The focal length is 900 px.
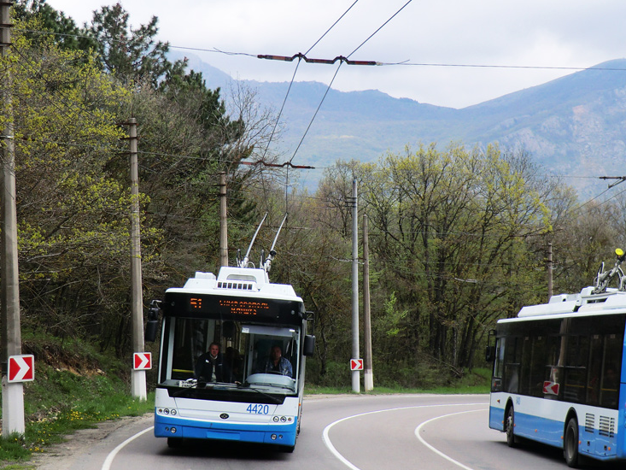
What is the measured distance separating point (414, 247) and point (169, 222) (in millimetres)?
25353

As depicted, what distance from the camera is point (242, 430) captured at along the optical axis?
15.3 metres

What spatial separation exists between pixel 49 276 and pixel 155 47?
27091 mm

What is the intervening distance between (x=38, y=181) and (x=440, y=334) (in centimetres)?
4170

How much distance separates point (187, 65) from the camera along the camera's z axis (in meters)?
50.1

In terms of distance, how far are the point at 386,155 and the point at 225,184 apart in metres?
25.5

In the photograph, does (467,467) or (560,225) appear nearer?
(467,467)

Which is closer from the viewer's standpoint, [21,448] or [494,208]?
[21,448]

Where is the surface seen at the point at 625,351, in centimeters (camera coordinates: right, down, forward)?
(500, 187, 1426)

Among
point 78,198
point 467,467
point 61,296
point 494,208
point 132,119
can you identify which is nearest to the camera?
point 467,467

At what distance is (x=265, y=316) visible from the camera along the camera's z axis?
16056 millimetres

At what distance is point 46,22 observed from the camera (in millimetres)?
35075

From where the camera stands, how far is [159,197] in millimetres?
37298

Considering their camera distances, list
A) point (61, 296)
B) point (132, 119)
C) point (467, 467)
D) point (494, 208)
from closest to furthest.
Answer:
point (467, 467) < point (132, 119) < point (61, 296) < point (494, 208)

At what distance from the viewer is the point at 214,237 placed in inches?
1604

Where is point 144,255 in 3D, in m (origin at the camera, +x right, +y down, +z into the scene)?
(-5.47, 0.65, 29.64)

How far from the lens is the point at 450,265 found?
58.1 m

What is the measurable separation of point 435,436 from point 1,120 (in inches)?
539

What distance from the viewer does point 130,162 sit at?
28.3m

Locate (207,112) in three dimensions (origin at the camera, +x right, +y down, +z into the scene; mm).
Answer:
(-4900, -5682, 42003)

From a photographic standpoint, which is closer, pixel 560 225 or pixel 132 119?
pixel 132 119

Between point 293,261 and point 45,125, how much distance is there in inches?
1106

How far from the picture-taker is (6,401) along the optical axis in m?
17.2
